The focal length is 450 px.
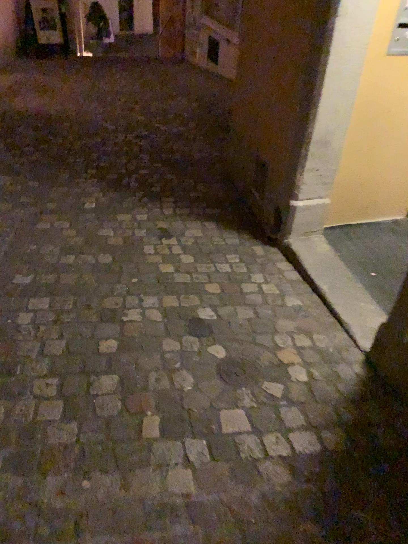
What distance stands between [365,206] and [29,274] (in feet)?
6.42

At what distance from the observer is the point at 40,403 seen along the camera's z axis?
61.2 inches

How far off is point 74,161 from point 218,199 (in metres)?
1.38

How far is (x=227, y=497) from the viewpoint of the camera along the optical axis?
4.27ft

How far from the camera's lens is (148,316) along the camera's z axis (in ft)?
6.68

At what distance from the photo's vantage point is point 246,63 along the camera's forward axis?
303 centimetres

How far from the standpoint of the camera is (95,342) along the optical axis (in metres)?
1.86

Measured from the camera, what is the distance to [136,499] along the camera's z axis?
4.21ft

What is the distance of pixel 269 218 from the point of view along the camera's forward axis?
274 cm

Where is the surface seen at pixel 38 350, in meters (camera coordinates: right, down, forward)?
(-0.65, 0.33, 1.79)

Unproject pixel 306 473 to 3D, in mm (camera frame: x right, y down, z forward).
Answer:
(317, 639, 1393)

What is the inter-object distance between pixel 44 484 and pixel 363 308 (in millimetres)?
1521

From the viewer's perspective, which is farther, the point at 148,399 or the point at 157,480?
the point at 148,399

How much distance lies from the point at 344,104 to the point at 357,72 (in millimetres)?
150

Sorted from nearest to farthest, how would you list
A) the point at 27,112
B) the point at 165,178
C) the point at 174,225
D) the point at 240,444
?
the point at 240,444
the point at 174,225
the point at 165,178
the point at 27,112

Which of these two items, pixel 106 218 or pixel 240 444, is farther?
pixel 106 218

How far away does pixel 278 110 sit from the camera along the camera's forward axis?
2.51m

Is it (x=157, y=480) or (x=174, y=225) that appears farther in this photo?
(x=174, y=225)

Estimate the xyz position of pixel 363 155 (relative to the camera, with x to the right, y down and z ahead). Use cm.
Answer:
(88, -61, 249)

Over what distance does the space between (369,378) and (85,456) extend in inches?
43.6

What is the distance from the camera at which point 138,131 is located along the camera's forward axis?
4574mm

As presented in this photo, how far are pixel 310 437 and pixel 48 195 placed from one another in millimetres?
2422

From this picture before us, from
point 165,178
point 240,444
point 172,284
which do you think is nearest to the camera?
point 240,444
